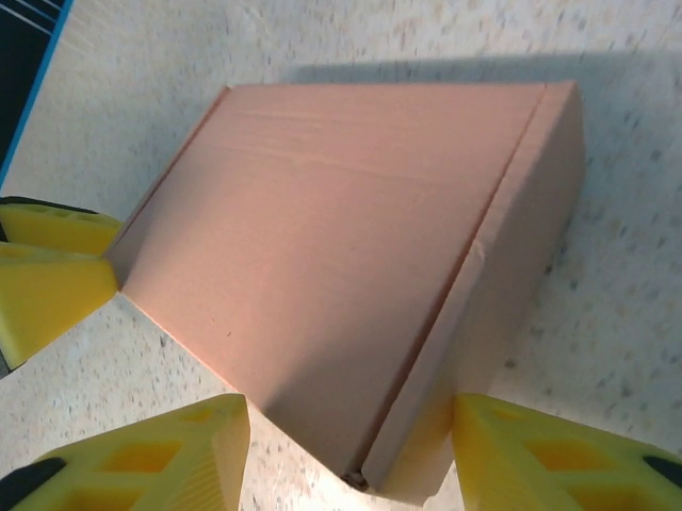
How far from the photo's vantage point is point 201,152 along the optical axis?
16.9 cm

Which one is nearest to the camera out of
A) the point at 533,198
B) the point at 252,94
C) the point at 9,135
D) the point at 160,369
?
the point at 533,198

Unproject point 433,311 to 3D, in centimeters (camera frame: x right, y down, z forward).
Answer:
(1.9, 1.1, 8.7)

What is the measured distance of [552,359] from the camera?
125 millimetres

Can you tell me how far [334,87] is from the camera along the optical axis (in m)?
0.144

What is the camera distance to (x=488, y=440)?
7.1 cm

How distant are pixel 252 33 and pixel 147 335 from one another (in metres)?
0.201

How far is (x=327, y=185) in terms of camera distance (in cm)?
12.2

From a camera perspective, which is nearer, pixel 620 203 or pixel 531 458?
pixel 531 458

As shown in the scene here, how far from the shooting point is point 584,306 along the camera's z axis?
0.123 m

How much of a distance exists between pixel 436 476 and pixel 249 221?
0.294ft

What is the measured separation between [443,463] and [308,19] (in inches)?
9.04

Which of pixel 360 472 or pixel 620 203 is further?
pixel 620 203

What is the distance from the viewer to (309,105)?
0.147 m

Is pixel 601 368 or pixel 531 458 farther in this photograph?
pixel 601 368

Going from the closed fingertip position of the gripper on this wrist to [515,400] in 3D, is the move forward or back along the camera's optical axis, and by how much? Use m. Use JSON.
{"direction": "forward", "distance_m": 0.036}

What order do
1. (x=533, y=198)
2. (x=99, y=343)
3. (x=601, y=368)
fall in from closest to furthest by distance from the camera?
(x=533, y=198) → (x=601, y=368) → (x=99, y=343)

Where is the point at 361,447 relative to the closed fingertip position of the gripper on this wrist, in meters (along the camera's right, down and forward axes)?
(0.002, 0.002, -0.011)

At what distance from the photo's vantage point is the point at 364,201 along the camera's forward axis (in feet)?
0.363

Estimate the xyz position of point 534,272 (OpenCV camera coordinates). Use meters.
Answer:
(0.055, 0.003, 0.118)

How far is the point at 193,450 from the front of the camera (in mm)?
67

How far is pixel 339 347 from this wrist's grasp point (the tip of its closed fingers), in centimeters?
1.5

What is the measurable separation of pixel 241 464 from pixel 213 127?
13.5cm

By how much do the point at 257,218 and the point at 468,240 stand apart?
0.069m

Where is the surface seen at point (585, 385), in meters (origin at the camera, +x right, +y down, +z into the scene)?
(0.070, 0.036, 0.119)

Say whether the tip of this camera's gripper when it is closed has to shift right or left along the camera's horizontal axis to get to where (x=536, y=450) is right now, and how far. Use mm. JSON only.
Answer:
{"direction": "right", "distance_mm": 32}

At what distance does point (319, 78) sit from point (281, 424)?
17.9cm
